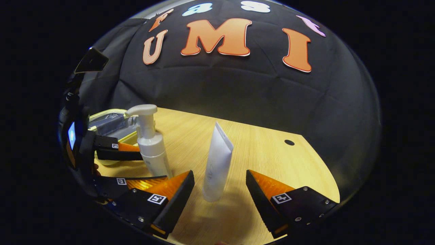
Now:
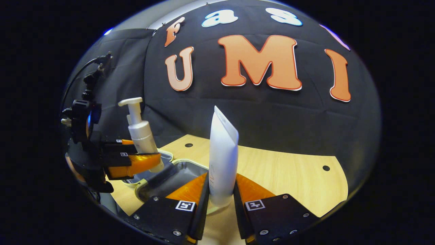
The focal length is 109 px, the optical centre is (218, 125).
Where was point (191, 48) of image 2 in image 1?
[166, 30]
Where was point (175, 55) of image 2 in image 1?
[153, 37]
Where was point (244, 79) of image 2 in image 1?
[199, 49]
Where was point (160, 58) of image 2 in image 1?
[142, 40]
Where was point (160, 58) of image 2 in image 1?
[141, 40]
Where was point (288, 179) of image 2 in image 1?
[236, 140]
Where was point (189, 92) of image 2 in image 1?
[156, 64]
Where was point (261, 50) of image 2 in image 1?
[218, 28]
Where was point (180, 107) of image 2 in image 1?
[146, 78]
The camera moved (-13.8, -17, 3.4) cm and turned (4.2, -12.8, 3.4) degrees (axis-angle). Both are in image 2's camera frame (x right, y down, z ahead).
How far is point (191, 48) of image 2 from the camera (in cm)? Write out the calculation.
Match in image 1: (166, 30)
Lens distortion: too large to triangulate
Depth by eye: about 46.3 cm
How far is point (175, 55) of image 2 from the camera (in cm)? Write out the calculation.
Match in image 1: (153, 37)
Lens distortion: too large to triangulate
Depth by eye: about 53.6 cm
